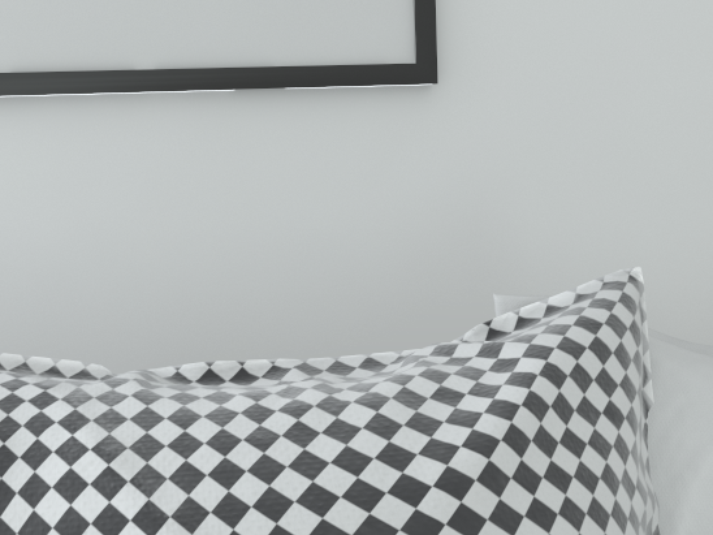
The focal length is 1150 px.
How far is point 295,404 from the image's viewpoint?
667mm

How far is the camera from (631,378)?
2.38 feet

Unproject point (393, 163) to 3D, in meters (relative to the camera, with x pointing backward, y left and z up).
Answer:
(-1.10, -0.04, 0.10)

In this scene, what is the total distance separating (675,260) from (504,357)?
0.54 m

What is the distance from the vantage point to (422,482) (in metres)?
0.62

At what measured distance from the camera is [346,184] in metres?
1.09

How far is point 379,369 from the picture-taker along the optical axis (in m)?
0.75

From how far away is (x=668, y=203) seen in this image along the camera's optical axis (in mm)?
1183

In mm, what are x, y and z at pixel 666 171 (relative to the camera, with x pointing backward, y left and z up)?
(-1178, -316, 98)

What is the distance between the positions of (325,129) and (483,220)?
18 cm

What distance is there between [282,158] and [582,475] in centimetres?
50

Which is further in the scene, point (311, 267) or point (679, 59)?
point (679, 59)

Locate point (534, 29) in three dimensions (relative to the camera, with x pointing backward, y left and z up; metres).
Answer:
(-1.12, -0.17, 0.23)

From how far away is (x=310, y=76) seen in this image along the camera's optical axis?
1.05 meters

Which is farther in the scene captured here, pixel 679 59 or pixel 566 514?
pixel 679 59

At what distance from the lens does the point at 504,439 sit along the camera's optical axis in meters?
0.65

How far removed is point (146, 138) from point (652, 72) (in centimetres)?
51

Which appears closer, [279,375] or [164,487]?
[164,487]

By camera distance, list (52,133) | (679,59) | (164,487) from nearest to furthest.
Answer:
(164,487) → (52,133) → (679,59)

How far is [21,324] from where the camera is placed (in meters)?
1.02

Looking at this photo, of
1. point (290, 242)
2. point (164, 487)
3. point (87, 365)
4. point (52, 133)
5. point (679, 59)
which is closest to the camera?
point (164, 487)

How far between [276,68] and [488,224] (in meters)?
0.26

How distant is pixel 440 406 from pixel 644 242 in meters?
0.57
